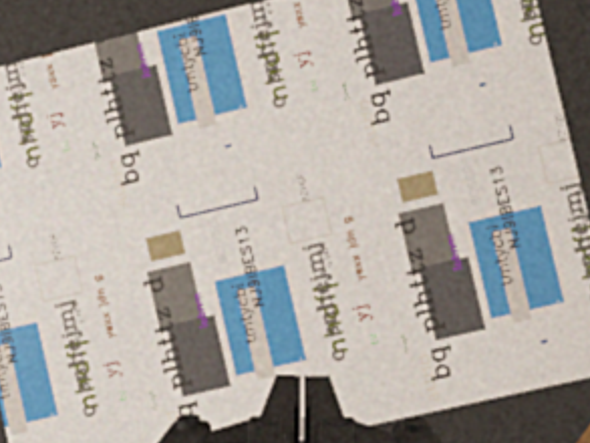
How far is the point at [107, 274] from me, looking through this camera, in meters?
The camera is 0.285 m from the point at [107, 274].
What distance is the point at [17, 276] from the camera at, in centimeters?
28.8 cm or so.
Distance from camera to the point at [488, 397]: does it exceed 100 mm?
Yes.
